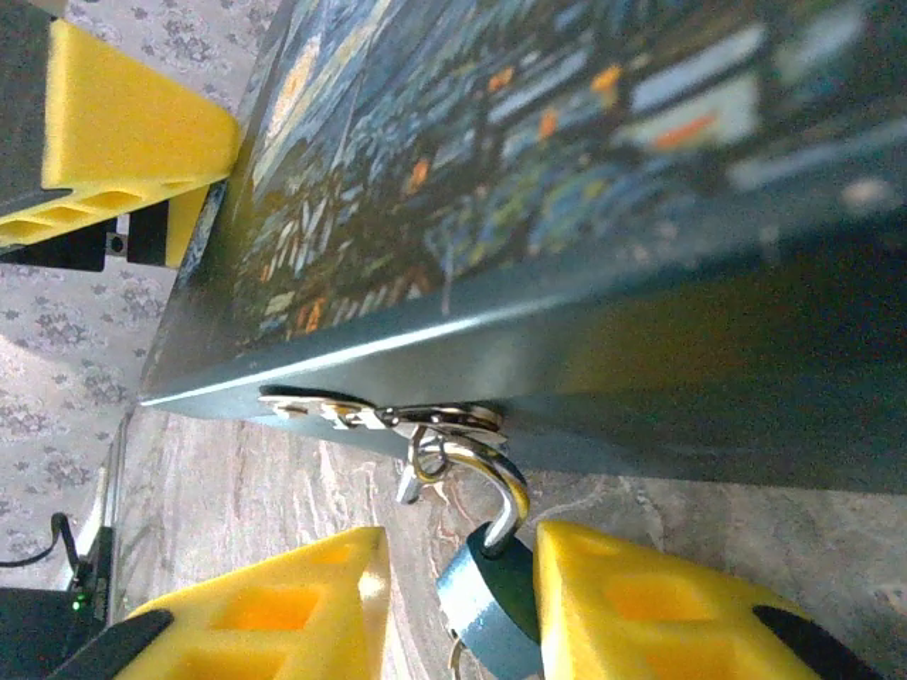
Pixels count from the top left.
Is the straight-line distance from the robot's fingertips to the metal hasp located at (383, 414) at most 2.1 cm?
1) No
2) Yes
1
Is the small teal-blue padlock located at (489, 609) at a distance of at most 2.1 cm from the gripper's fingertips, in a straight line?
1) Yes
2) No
1
